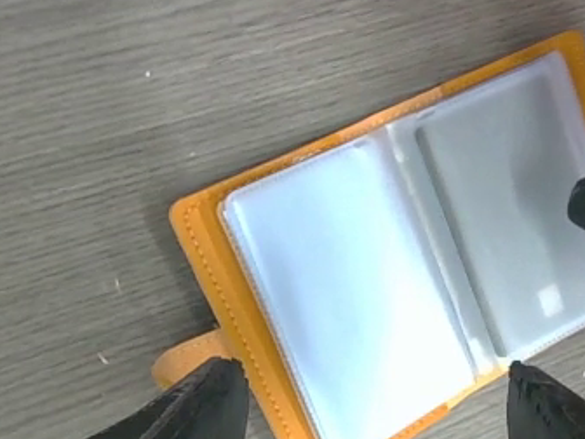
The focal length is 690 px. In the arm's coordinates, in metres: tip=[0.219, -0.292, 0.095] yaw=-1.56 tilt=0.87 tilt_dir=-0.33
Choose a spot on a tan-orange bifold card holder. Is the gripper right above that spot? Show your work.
Tan-orange bifold card holder: at (397, 258)
Spot straight below the gripper: (299, 343)
Error right in the picture ≈ 0.033 m
Error up in the picture ≈ 0.026 m
Picture right, in the arm's axes = (cos(yaw), sin(yaw)) = (cos(-1.56), sin(-1.56)) = (0.011, -1.000)
Picture up, in the arm's axes = (-sin(yaw), cos(yaw)) = (1.000, 0.011)
Move = error right × picture right + error up × picture up = 0.033 × (0.011, -1.000) + 0.026 × (1.000, 0.011) = (0.026, -0.033) m
Target = tip + move = (0.219, -0.292) + (0.026, -0.033) = (0.245, -0.325) m
Length of the move = √(0.026² + (-0.033)²) = 0.042 m
Lined up (within 0.02 m)? 0.042 ≥ 0.02, so no
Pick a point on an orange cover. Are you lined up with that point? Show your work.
Orange cover: at (242, 338)
Spot straight below the gripper: (299, 343)
Error right in the picture ≈ -0.016 m
Error up in the picture ≈ 0.002 m
Picture right, in the arm's axes = (cos(yaw), sin(yaw)) = (cos(-1.56), sin(-1.56)) = (0.011, -1.000)
Picture up, in the arm's axes = (-sin(yaw), cos(yaw)) = (1.000, 0.011)
Move = error right × picture right + error up × picture up = -0.016 × (0.011, -1.000) + 0.002 × (1.000, 0.011) = (0.002, 0.016) m
Target = tip + move = (0.219, -0.292) + (0.002, 0.016) = (0.221, -0.276) m
Length of the move = √(0.002² + 0.016²) = 0.016 m
Lined up (within 0.02 m)? 0.016 < 0.02, so yes
